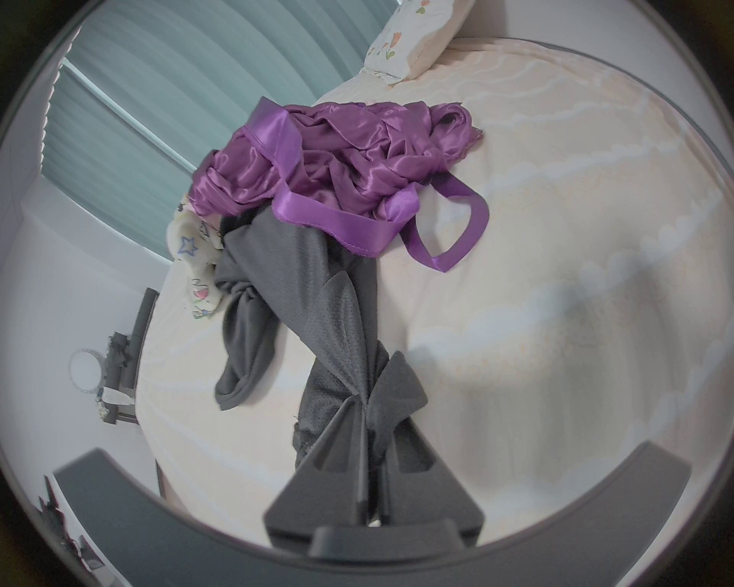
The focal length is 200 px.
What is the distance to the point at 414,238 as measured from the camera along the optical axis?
4.44 inches

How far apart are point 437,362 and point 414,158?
0.118m

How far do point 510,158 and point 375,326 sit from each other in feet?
0.488

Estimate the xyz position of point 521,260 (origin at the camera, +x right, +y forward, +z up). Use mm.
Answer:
(76, 81, 17)

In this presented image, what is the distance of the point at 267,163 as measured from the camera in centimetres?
14.1

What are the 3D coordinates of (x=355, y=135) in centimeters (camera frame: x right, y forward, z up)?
(-0.9, 13.0, 12.4)

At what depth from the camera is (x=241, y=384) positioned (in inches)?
5.40

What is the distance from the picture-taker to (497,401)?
0.067 m

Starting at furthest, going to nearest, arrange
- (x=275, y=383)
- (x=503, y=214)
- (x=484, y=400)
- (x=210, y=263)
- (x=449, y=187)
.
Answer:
(x=210, y=263)
(x=275, y=383)
(x=449, y=187)
(x=503, y=214)
(x=484, y=400)

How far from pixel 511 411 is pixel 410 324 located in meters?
0.062

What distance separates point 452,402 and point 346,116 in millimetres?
216

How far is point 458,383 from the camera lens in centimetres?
7.8

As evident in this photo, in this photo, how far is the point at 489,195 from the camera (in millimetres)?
102

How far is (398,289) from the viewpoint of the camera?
113 millimetres

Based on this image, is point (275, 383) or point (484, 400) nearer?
point (484, 400)

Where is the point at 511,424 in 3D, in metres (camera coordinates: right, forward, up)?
(0.059, 0.060, -0.053)

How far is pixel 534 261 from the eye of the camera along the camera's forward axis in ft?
0.256

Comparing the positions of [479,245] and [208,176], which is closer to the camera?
[479,245]

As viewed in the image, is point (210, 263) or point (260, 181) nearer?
point (260, 181)

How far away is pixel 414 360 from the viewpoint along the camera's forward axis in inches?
3.64

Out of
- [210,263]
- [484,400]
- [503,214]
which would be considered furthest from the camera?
[210,263]

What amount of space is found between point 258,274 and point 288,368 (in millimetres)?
73

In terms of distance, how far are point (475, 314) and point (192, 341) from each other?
0.409 metres
